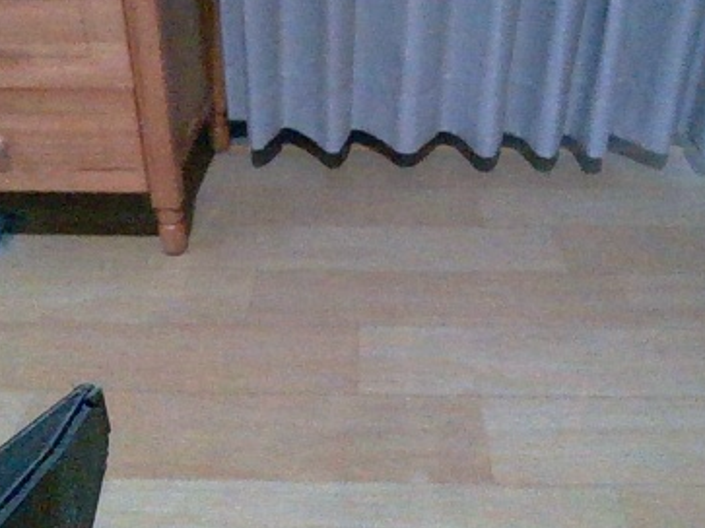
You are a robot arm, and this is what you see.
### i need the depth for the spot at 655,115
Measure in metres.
1.041

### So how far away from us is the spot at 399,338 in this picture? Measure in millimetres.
983

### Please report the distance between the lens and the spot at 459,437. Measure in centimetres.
83.8

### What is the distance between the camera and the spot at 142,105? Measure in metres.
0.946

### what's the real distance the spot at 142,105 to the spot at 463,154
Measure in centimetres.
64.4

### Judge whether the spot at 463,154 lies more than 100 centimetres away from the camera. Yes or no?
Yes.

